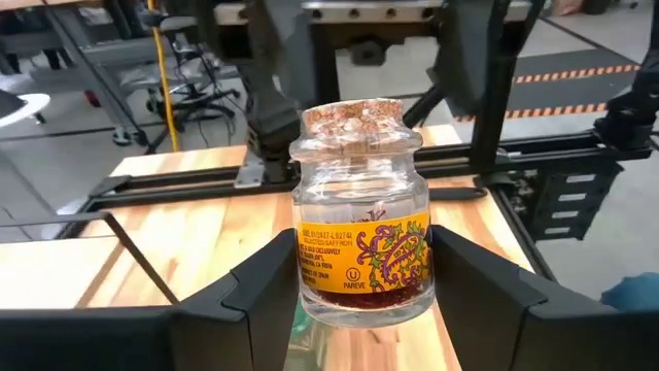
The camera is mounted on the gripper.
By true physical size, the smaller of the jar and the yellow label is the yellow label.
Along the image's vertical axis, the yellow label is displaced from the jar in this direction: down.
